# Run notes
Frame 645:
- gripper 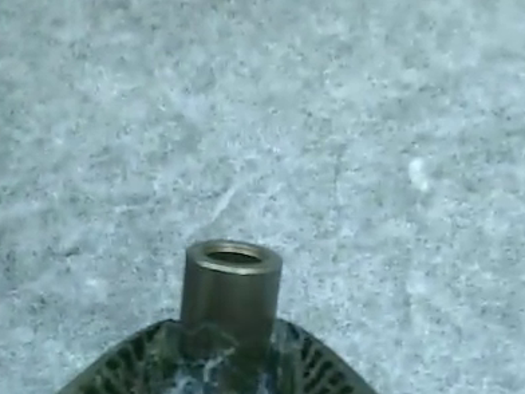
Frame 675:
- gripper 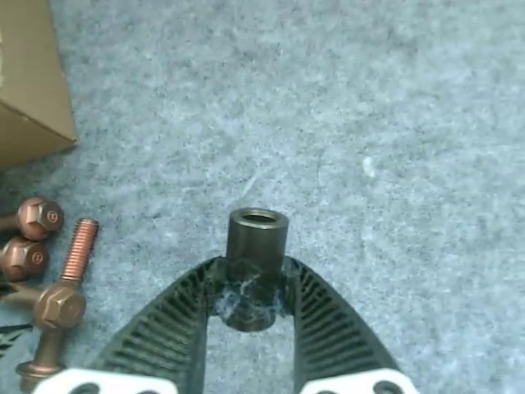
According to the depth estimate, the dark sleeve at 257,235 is 10.5 cm from the camera.
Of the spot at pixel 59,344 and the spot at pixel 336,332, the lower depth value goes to the spot at pixel 336,332.
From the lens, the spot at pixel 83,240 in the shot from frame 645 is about 17.3 cm away.
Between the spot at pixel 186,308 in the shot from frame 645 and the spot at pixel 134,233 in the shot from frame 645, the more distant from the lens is the spot at pixel 134,233 in the shot from frame 645.
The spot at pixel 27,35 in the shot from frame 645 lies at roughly 18.9 cm from the camera.
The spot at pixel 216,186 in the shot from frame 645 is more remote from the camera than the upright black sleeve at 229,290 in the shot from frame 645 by 6.7 cm.
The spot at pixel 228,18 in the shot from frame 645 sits 18.2 cm from the camera.
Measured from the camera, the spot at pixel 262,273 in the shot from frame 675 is 10.8 cm away.
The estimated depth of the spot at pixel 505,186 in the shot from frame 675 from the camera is 15.8 cm.
